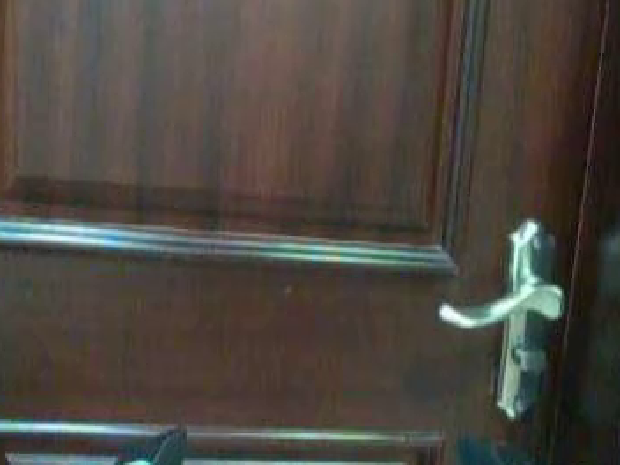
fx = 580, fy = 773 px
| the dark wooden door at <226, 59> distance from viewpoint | 19 inches |
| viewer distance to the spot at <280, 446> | 21 inches |
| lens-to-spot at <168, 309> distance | 20 inches |
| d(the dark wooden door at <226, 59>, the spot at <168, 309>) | 7 inches |
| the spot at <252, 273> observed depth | 20 inches |
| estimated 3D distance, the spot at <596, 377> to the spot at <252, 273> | 12 inches |
